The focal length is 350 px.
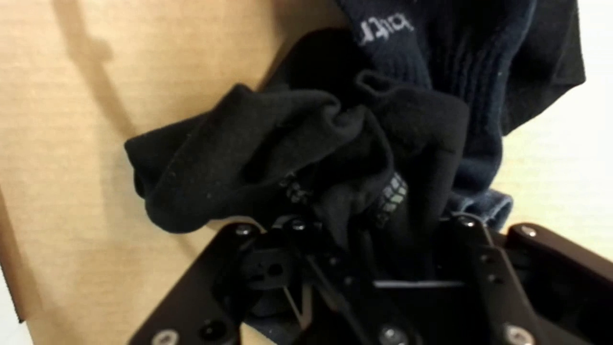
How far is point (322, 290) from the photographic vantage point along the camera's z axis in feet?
0.309

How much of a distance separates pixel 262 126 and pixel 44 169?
0.378ft

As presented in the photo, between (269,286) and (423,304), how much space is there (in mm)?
52

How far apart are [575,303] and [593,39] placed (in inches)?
4.62

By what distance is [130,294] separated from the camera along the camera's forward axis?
18.7cm

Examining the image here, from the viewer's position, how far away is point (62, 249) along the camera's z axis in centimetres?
17.8

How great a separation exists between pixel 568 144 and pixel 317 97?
0.128 meters

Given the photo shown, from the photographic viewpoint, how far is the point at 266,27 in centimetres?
14.7

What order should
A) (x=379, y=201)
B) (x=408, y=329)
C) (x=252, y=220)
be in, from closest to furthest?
1. (x=408, y=329)
2. (x=379, y=201)
3. (x=252, y=220)

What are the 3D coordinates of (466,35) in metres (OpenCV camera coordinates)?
(0.062, -0.054, 0.137)

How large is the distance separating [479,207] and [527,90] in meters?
0.053

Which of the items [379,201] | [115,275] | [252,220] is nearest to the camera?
[379,201]

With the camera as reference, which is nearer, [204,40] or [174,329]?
[174,329]

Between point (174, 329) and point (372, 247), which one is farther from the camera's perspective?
point (372, 247)

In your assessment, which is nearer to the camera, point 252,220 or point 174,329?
point 174,329

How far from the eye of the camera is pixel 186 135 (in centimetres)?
14.4

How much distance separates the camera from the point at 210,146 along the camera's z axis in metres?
0.124

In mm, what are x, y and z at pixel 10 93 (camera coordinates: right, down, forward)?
(-130, -35, 154)

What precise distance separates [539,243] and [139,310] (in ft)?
0.625

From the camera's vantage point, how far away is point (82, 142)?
0.528ft

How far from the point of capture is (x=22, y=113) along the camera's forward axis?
15.7cm

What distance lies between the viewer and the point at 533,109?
151mm

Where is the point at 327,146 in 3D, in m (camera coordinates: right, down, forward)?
(0.007, -0.010, 0.128)
